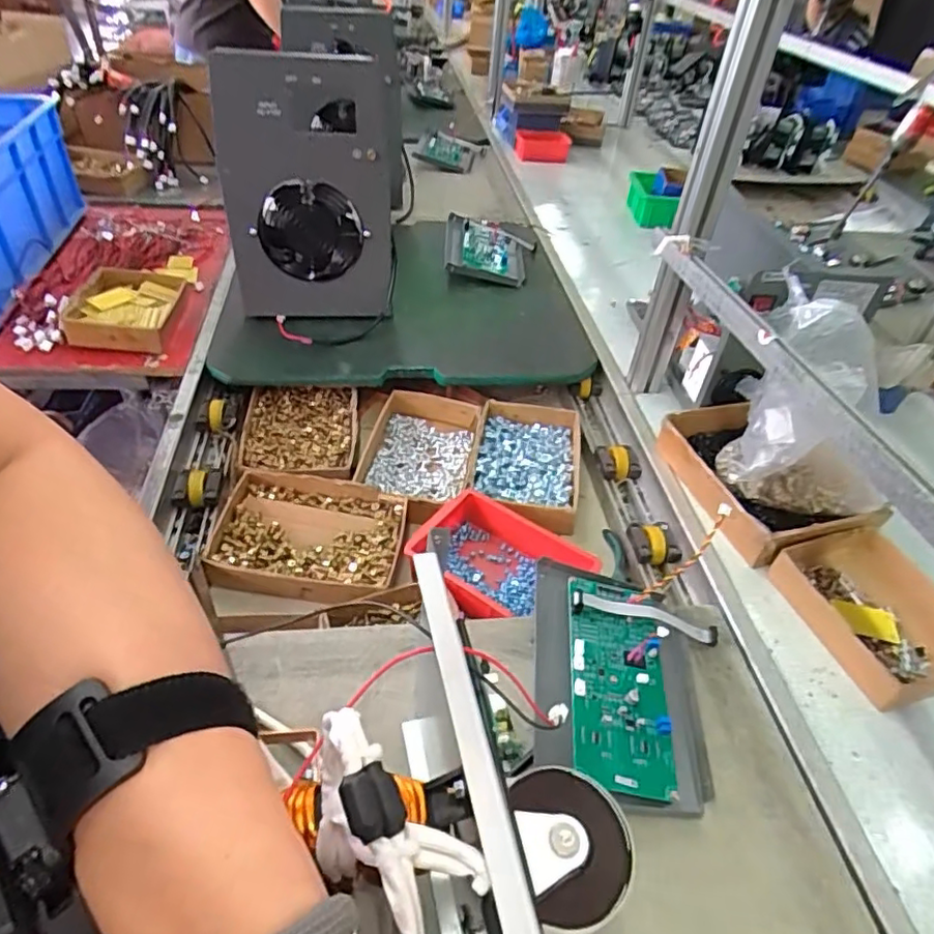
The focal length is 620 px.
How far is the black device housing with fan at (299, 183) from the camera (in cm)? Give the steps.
Edge pixels: (291, 51), (306, 317)
Actual size ≈ 38.4 cm
Apparent size = √((306 − 291)² + (317 − 51)²) = 266 px
Depth = focal length × actual size ÷ apparent size = 620 × 38.4 ÷ 266 = 89.5 cm
